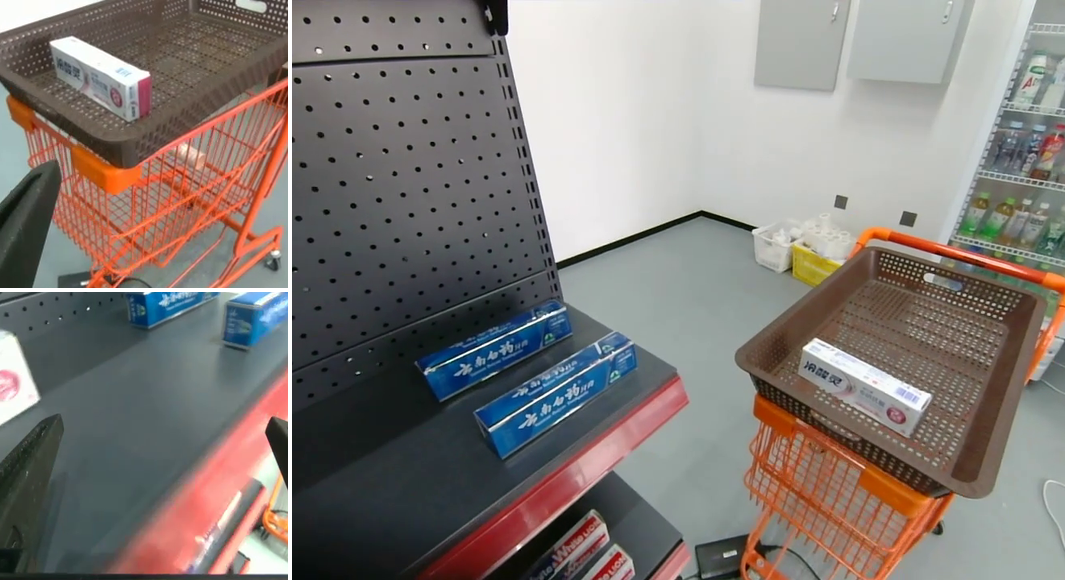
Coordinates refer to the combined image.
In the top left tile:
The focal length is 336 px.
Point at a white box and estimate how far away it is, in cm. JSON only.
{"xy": [100, 77], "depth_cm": 43.2}
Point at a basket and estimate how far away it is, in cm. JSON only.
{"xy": [179, 132], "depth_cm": 39.7}
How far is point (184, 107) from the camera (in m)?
0.361
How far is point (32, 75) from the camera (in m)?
0.529
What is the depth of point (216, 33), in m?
0.635
